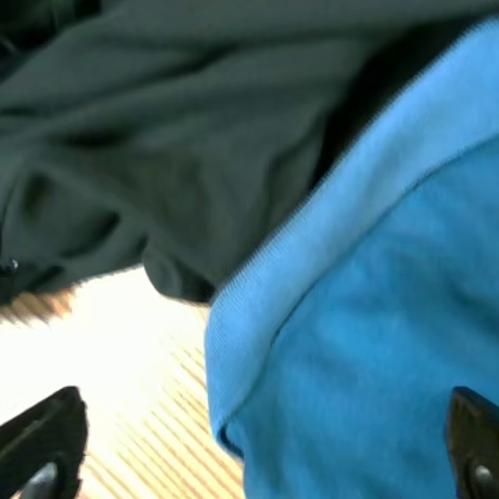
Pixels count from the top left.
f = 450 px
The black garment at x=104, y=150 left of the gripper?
Yep
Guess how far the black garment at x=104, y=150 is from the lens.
Approximately 0.156 metres
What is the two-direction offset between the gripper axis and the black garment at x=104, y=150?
Left by 0.057 metres, up by 0.035 metres
